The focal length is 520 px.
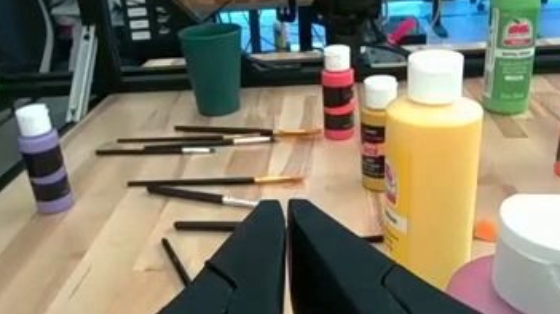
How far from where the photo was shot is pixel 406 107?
0.898 ft

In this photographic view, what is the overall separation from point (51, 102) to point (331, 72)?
470mm

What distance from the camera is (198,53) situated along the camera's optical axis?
0.627m

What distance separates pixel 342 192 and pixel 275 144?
12.9 centimetres

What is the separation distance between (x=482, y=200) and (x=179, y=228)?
0.256 metres

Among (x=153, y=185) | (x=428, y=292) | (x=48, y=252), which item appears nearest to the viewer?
(x=428, y=292)

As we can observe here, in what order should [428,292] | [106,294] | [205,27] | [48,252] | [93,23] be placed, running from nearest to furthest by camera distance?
[428,292]
[106,294]
[48,252]
[205,27]
[93,23]

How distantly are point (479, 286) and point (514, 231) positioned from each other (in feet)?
0.077

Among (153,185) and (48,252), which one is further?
(153,185)

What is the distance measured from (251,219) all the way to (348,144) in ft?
1.575

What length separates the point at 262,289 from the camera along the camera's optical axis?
0.225 ft

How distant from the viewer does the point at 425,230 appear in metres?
0.290

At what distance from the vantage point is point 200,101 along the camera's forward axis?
2.193 feet

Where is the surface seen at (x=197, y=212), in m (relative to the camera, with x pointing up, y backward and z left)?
(-0.049, -0.461, 0.074)

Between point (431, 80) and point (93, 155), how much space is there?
1.432 ft

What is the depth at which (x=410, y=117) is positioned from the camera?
0.882 ft

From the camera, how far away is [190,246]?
416mm

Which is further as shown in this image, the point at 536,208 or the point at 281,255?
the point at 536,208

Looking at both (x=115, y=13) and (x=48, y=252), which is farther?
(x=115, y=13)

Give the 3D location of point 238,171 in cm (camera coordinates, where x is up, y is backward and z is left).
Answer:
(-1.4, -52.6, 4.3)

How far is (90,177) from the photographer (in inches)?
20.93

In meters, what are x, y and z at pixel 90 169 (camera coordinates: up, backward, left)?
(-0.014, -0.552, 0.206)

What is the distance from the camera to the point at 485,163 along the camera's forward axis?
507 mm
